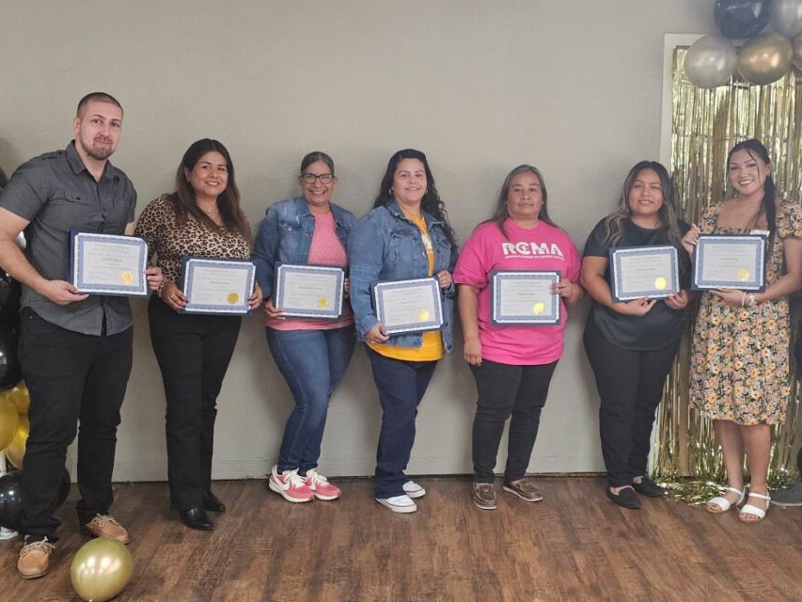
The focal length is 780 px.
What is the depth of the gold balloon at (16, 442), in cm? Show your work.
Endpoints: (23, 415), (13, 468)
True size ~ 21.1 cm
Apparent size = sqrt((23 - 13)**2 + (468 - 415)**2) = 54 px
Distance = focal length * true size / apparent size = 780 * 21.1 / 54 = 304.8 cm
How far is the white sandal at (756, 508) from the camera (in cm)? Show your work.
Endpoints: (739, 509), (768, 509)
True size ~ 12.3 cm
Apparent size = 768 - 739 = 29 px
Distance = focal length * true size / apparent size = 780 * 12.3 / 29 = 330.8 cm
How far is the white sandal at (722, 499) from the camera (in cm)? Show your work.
Endpoints: (712, 512), (741, 490)
True size ~ 16.0 cm
Apparent size = sqrt((741 - 712)**2 + (512 - 490)**2) = 36 px
Distance = focal length * true size / apparent size = 780 * 16.0 / 36 = 346.7 cm
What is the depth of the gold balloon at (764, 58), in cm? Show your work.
Endpoints: (736, 58), (792, 58)
True size ~ 24.5 cm
Apparent size = 792 - 736 = 56 px
Distance = focal length * true size / apparent size = 780 * 24.5 / 56 = 341.2 cm
